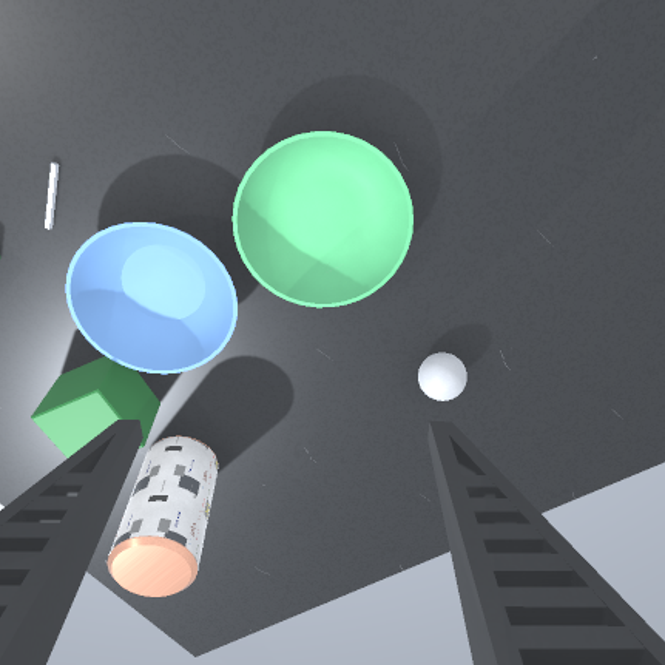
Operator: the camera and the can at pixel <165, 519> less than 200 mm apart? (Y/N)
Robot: N
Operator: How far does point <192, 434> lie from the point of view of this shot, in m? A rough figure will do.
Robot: Somewhere near 0.51 m.
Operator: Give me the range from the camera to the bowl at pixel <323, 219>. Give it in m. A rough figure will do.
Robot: Around 0.42 m.
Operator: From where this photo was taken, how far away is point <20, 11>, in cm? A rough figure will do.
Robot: That's 35 cm.
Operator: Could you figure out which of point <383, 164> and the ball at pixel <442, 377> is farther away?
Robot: The ball at pixel <442, 377> is the farther one.
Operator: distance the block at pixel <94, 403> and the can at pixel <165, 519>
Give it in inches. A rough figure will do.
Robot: Straight line: 4 in.
